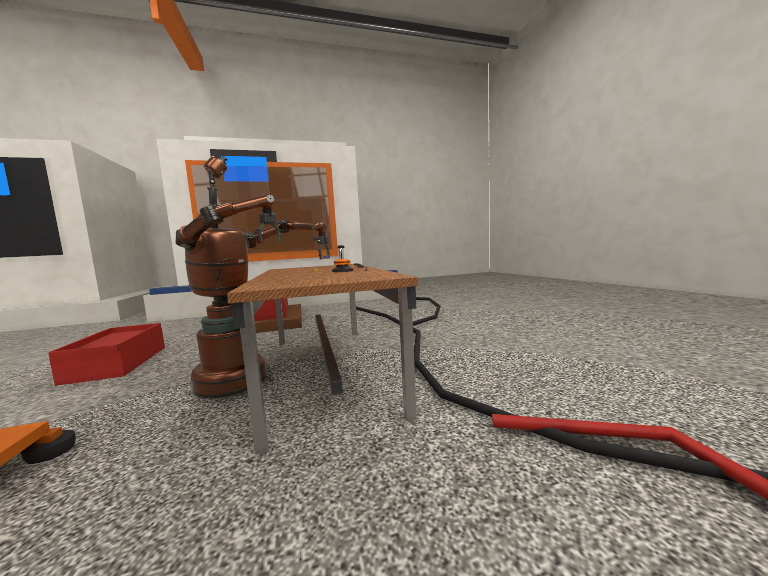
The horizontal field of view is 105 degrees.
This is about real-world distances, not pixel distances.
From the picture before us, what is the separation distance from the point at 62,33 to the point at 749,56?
41.751ft

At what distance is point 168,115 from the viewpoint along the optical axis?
7269mm

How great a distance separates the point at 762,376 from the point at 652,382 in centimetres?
75.9

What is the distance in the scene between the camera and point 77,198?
201.57 inches

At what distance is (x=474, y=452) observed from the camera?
1453 millimetres

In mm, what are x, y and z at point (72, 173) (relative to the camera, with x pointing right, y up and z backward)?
(-5328, 1958, -5063)

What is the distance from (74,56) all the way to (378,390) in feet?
33.495

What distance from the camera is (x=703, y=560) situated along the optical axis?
92.2cm

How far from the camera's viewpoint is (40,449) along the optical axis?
1547 millimetres

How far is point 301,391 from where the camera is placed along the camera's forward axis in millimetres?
2189

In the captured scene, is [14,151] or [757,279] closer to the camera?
[757,279]

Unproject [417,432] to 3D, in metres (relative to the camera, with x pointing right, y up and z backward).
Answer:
(0.185, -0.797, -1.633)

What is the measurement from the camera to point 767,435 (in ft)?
4.790

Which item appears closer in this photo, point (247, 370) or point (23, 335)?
point (247, 370)

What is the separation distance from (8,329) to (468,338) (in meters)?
7.238

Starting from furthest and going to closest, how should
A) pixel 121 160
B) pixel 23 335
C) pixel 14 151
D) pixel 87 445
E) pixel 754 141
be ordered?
1. pixel 121 160
2. pixel 14 151
3. pixel 23 335
4. pixel 754 141
5. pixel 87 445

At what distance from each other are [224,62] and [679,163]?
393.56 inches

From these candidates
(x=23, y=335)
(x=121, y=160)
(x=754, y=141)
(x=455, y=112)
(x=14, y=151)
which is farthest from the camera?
(x=455, y=112)

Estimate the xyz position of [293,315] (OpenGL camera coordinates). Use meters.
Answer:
(-1.296, -0.394, -4.239)

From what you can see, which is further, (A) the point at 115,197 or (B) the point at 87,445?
(A) the point at 115,197

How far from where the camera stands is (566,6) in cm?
670.0

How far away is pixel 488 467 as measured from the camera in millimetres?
1351

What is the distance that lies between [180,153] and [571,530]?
664.1 centimetres
